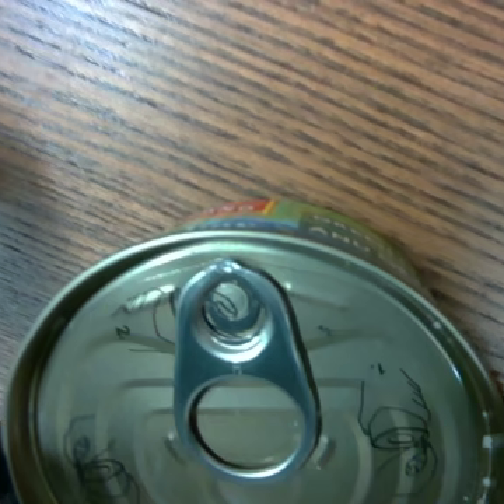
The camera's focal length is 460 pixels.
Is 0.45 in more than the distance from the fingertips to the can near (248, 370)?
no

